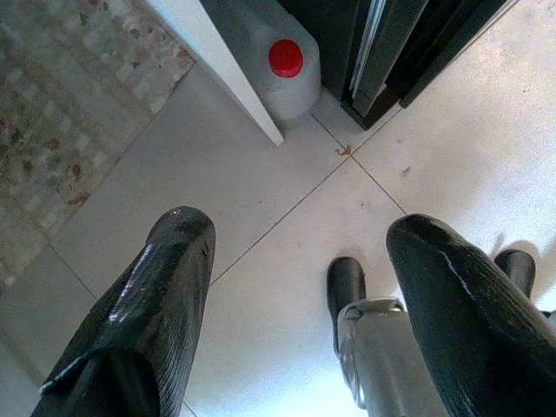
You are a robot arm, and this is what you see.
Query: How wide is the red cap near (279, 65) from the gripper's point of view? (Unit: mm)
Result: 44 millimeters
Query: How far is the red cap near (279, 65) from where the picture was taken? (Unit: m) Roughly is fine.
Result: 0.45 meters
